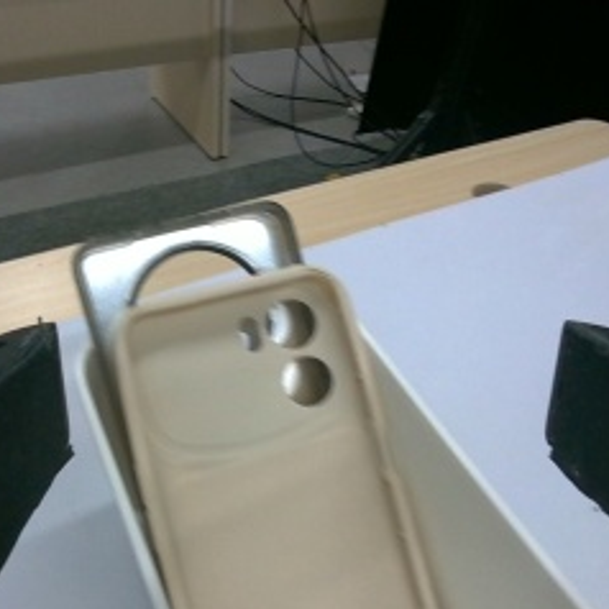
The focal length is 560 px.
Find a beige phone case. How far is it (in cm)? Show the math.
Pixel: (280, 525)
Edges: (142, 493), (383, 433)
Span in the image = sqrt((383 - 142)^2 + (493 - 433)^2) = 248 px
Actual span: about 8.2 cm
Distance from the camera = focal length * actual span / span in the image = 560 * 8.2 / 248 = 18.5 cm
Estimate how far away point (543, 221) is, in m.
0.434
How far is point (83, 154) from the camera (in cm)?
178.1
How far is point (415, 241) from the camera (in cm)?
40.3
